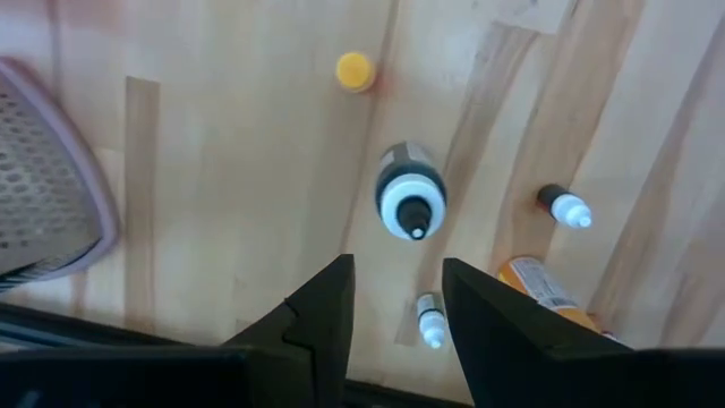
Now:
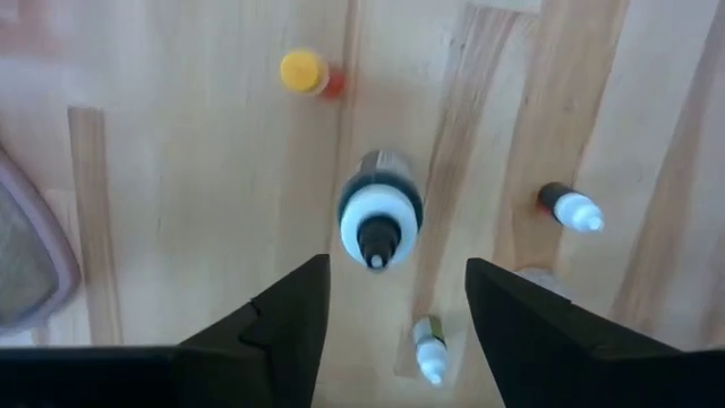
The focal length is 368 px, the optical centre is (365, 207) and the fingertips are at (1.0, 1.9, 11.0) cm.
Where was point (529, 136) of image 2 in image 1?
[535, 142]
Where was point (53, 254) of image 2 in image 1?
[101, 209]
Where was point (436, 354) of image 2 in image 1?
[437, 323]
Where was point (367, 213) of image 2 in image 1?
[406, 195]
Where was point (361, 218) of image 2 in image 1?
[401, 198]
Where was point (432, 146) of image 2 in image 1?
[449, 144]
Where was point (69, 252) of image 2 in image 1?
[114, 208]
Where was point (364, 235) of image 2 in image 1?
[403, 212]
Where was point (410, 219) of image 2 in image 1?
[439, 203]
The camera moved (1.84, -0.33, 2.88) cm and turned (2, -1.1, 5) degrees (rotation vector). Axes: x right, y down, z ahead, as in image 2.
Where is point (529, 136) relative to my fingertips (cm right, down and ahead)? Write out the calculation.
Match in image 1: (535, 142)
Lens distortion: small
Corrected for the turn = (535, 142) rotated by (-2, 1.1, -5) degrees = (537, 140)
Shift in x = 537 - 529 = 8 px, too small to triangulate
Depth: about 20.7 cm
Right of the camera = (x - centre x) * depth / focal length = (529 - 365) * 20.7 / 368 = 9.2 cm
Down from the camera = (y - centre y) * depth / focal length = (136 - 207) * 20.7 / 368 = -4.0 cm
Offset = (right, down, depth) - fingertips = (9.2, -4.0, 20.7) - (1.0, 1.9, 11.0) = (8.2, -5.9, 9.7) cm
Between the fingers? no
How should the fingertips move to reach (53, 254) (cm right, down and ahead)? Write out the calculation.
Match in image 1: (101, 209)
Lens distortion: small
Corrected for the turn = (101, 209) rotated by (-2, 1.1, -5) degrees = (113, 244)
Shift in x = 113 - 53 = 60 px
Pixels from centre = 113 - 365 = -252 px
Depth = (focal length * move right - pixels from centre * move ahead) / shift = (368 * 1.84 - (-252) * 2.88) / 60 = (677.12 - (-725.76)) / 60 = 1402.88 / 60 = 23.4 cm
Right of the camera: about -20.1 cm
Down from the camera: about 3.0 cm
Offset = (right, down, depth) - fingertips = (-20.1, 3.0, 23.4) - (1.0, 1.9, 11.0) = (-21.1, 1.1, 12.4) cm
Between the fingers? no
